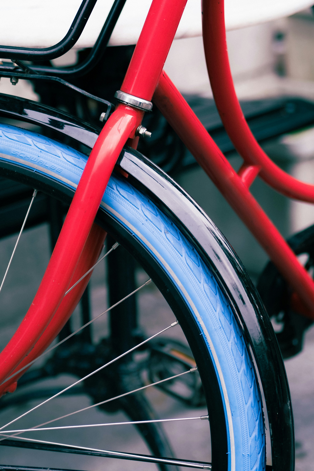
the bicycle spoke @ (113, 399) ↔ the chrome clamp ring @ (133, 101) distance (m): 0.324
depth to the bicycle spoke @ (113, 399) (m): 0.737
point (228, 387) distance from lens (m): 0.680
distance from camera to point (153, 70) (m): 0.669
